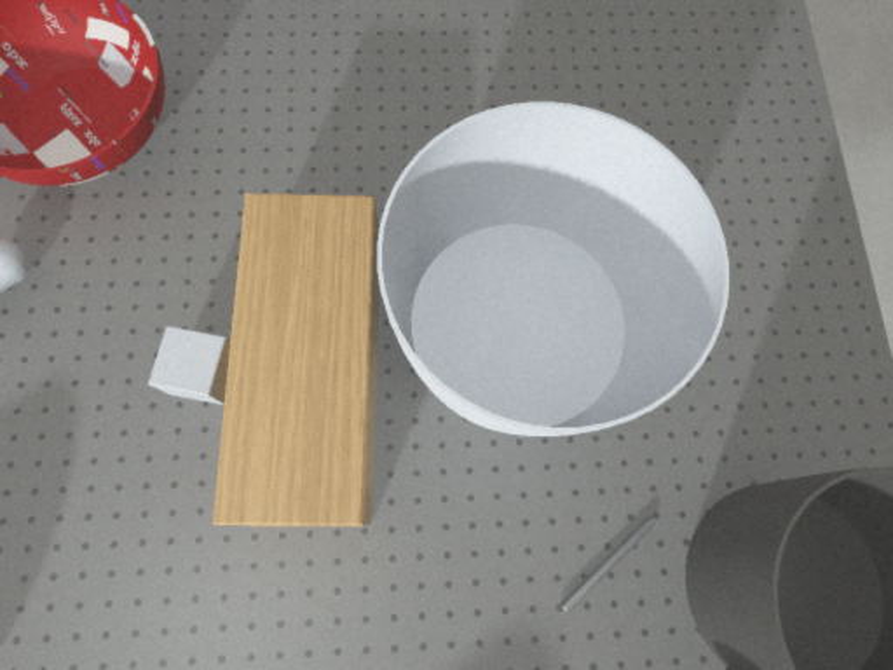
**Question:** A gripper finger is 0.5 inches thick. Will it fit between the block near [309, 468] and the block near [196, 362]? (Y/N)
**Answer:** N.

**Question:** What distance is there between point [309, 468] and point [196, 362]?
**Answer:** 2.9 inches.

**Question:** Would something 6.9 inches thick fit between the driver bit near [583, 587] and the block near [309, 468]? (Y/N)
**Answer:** N.

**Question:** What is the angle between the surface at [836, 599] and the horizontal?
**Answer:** 0°.

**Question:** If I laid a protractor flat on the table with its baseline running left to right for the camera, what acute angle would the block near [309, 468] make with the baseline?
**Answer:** 90°.

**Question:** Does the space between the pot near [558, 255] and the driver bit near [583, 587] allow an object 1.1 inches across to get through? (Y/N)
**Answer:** Y.

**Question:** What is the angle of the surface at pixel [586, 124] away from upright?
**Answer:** 3°.

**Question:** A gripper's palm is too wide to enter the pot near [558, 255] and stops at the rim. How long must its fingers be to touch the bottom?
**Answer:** 3.3 inches.

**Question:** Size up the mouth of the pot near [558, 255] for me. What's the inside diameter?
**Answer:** 4.8 inches.

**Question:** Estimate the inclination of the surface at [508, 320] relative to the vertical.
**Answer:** 90°.

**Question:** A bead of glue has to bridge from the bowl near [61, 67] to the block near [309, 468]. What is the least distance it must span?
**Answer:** 2.7 inches.

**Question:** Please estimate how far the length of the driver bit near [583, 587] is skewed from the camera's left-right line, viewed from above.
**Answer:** 41°.

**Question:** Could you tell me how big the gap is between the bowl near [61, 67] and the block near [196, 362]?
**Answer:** 3.3 inches.

